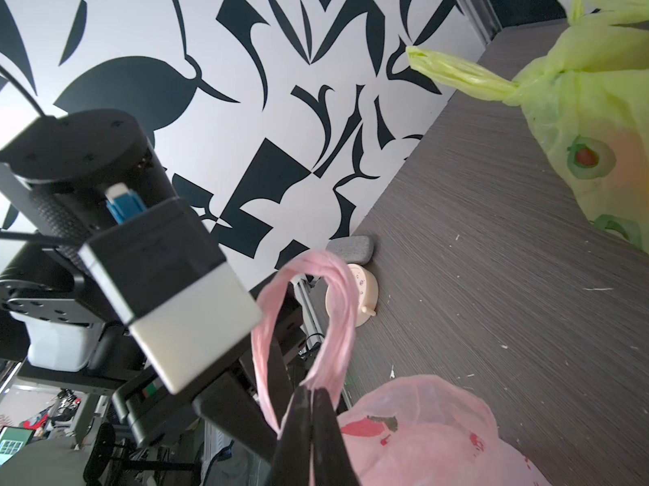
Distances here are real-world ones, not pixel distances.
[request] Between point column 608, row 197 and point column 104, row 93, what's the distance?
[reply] 71.2 cm
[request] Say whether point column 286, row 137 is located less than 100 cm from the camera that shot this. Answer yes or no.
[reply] yes
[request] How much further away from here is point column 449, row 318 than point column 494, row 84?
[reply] 13.8 cm
